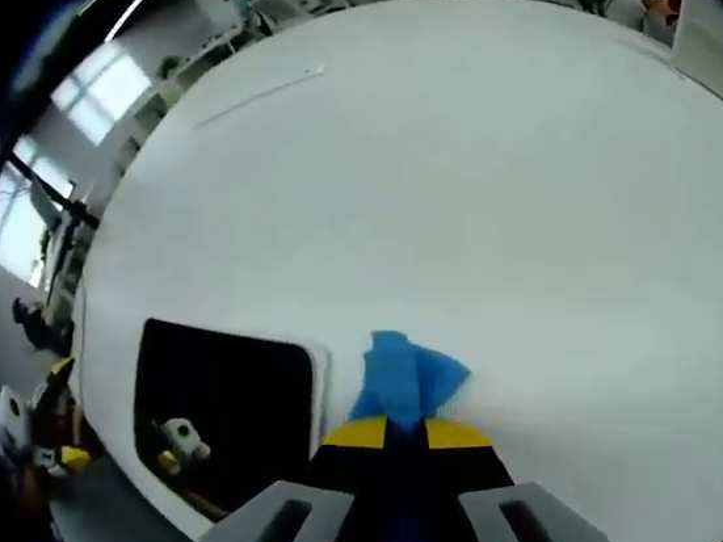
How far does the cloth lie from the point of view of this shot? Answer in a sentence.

I'd estimate 10.5 cm.

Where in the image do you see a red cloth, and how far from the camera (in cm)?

This photo doesn't show any red cloth.

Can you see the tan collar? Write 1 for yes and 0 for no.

0

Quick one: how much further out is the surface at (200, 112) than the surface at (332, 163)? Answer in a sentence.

Depth difference is 25.5 cm.

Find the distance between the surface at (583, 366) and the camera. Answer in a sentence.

The camera is 10.9 cm from the surface at (583, 366).

